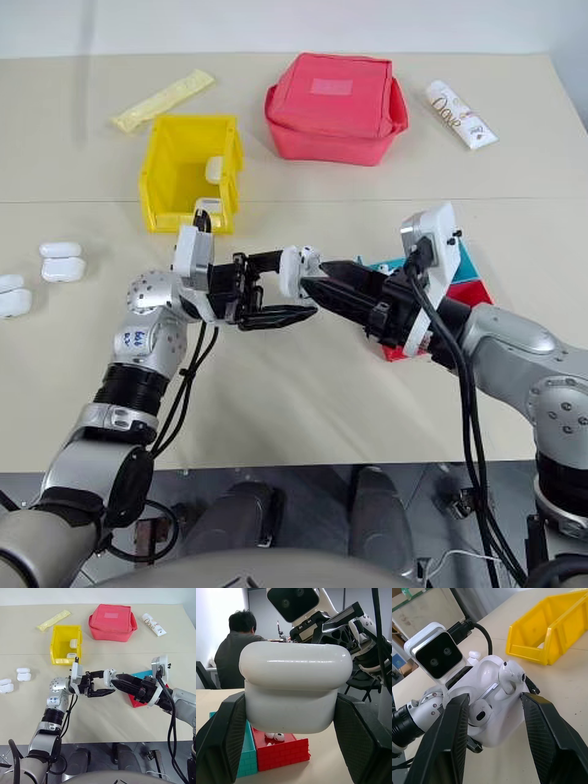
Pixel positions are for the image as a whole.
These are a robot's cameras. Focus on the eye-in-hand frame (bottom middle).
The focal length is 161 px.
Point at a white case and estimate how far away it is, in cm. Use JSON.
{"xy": [295, 688], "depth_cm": 8.0}
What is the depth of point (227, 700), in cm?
8.3
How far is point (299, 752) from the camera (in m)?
0.233
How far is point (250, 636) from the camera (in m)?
0.969
